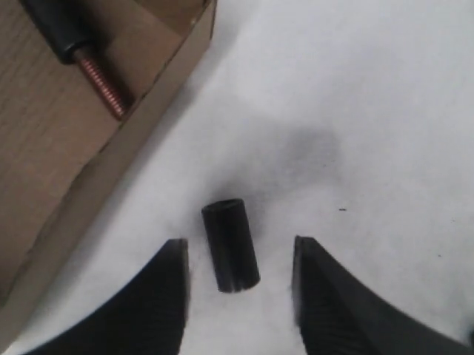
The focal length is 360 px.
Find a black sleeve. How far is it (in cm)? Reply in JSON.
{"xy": [230, 245], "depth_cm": 14.2}
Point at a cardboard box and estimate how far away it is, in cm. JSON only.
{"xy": [67, 148], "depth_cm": 14.8}
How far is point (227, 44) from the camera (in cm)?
15.7
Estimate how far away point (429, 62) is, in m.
0.168
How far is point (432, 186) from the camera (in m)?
0.168
